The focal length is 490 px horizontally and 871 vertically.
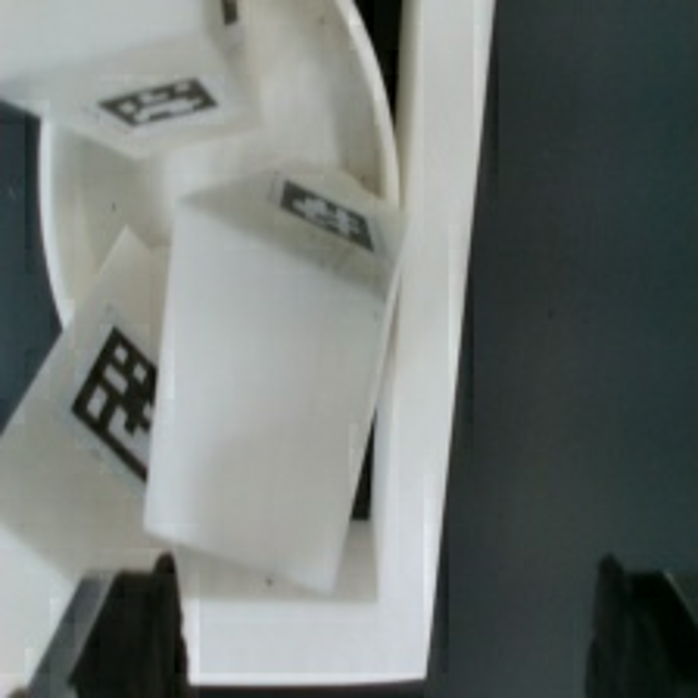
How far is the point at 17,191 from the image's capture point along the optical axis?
0.164 metres

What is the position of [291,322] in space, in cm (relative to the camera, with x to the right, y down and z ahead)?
(-1.1, -0.2, 8.4)

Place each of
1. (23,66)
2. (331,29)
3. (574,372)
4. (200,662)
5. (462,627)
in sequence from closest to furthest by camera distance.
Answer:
(23,66), (331,29), (200,662), (574,372), (462,627)

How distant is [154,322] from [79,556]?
46mm

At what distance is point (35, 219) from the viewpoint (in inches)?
6.57

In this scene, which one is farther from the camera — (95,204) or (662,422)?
(662,422)

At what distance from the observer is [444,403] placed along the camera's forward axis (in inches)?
6.29

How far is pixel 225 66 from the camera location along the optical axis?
9.3 centimetres

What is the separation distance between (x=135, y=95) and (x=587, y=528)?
0.646 feet

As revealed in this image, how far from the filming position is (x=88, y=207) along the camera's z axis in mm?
157

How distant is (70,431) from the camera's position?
10.5 cm

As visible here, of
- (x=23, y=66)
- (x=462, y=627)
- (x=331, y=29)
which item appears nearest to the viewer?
(x=23, y=66)

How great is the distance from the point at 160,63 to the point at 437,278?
9.0 cm

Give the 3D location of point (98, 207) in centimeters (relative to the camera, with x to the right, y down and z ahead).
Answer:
(-8.2, -2.5, 15.8)

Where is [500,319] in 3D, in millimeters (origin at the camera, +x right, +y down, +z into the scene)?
(56, -5, 188)

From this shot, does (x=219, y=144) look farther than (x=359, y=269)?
Yes

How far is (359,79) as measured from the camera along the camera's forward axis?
15.5cm

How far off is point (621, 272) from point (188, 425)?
0.168 m

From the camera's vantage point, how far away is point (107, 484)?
0.105m

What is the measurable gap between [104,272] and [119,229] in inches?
1.40

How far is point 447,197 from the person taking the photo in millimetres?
145

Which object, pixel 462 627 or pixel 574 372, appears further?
pixel 462 627

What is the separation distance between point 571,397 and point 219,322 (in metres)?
0.160
